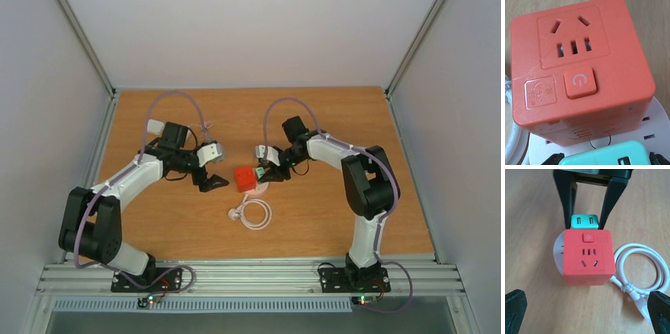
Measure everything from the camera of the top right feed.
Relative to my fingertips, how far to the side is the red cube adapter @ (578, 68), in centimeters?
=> 1.2 cm to the left.
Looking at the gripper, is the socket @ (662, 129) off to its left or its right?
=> Right.
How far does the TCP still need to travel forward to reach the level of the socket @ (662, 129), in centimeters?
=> Roughly 3.2 cm.
